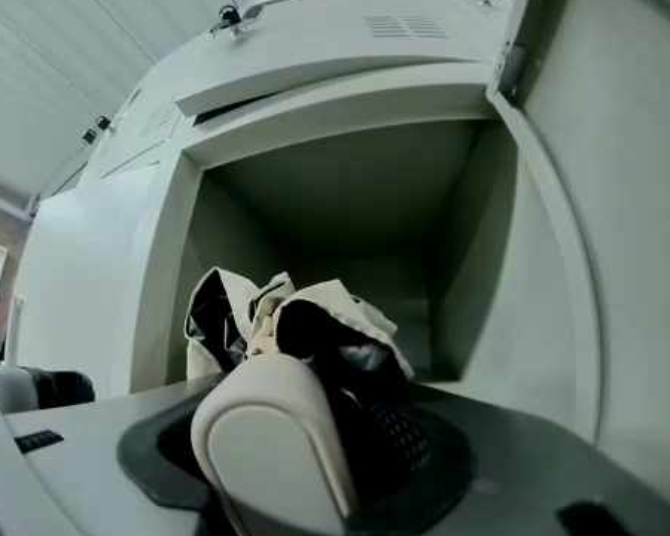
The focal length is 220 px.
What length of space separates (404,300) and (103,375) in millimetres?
476

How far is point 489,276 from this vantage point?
194 millimetres

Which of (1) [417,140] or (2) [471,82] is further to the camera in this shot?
(1) [417,140]

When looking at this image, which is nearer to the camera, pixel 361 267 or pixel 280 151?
pixel 280 151

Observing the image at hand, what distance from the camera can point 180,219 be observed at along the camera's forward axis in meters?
0.16

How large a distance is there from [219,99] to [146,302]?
0.571 ft

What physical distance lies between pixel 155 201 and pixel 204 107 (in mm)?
93

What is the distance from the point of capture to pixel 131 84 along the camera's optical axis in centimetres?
101.5

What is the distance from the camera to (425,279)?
0.46 m

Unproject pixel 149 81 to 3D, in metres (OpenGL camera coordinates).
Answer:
(-0.345, 0.369, -0.268)

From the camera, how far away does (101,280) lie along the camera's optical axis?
12.7cm

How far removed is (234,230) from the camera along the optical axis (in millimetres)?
245

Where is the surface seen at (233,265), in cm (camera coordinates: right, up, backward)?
(-11.6, 0.2, -24.0)

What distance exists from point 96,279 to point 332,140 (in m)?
0.24

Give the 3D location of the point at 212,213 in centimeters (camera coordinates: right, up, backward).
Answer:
(-12.5, 5.6, -20.6)

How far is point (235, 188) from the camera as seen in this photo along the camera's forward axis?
8.95 inches

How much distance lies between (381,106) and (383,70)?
0.03 meters

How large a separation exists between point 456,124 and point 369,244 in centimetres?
26.5

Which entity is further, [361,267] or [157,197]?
[361,267]

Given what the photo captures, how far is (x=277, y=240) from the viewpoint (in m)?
0.36

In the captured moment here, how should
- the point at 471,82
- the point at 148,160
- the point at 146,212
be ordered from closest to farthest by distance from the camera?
the point at 471,82, the point at 146,212, the point at 148,160

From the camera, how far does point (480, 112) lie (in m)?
0.13

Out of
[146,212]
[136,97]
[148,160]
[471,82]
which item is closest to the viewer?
[471,82]
